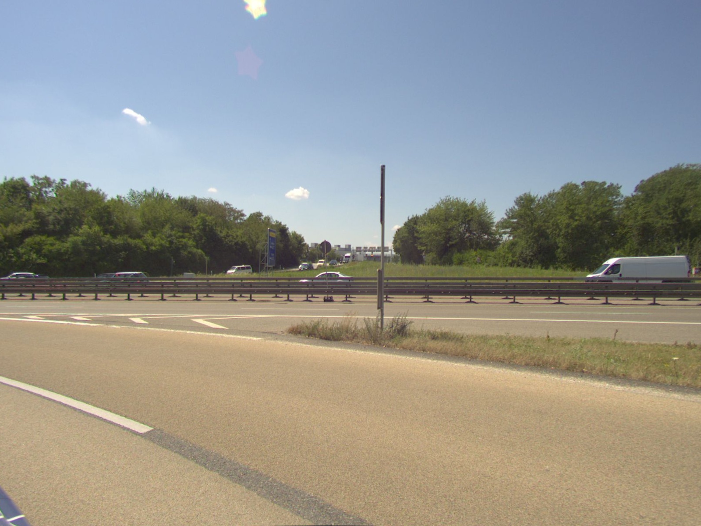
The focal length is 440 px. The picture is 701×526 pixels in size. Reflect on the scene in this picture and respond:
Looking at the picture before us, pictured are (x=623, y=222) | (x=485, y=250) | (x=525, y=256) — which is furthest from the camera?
(x=485, y=250)

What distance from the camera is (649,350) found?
26.0 ft

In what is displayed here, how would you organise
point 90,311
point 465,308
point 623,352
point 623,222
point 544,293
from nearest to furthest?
point 623,352, point 90,311, point 465,308, point 544,293, point 623,222

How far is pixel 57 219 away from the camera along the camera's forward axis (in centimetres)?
6704

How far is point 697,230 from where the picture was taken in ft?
195

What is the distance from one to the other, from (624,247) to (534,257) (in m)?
12.0

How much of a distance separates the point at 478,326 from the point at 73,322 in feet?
34.6

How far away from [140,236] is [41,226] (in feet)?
49.4

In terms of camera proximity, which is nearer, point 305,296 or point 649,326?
point 649,326

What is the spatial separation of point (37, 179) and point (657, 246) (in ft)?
317

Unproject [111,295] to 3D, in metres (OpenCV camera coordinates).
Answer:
(-14.21, 1.87, 25.31)

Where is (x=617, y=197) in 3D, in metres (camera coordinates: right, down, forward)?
(41.58, -9.91, 70.53)

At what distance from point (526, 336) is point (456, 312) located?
7227 millimetres

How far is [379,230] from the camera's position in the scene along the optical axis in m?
8.43

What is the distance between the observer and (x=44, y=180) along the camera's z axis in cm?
7453

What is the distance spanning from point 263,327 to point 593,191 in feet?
234

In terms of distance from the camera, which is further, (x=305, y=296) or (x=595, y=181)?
(x=595, y=181)

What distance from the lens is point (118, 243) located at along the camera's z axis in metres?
68.9

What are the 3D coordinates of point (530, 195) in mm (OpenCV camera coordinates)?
(27997, -10193, 69708)

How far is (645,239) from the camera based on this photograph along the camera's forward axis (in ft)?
202

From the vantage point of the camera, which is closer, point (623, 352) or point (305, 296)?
point (623, 352)

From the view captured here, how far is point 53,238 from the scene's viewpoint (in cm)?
6592

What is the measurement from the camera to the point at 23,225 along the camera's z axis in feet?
216
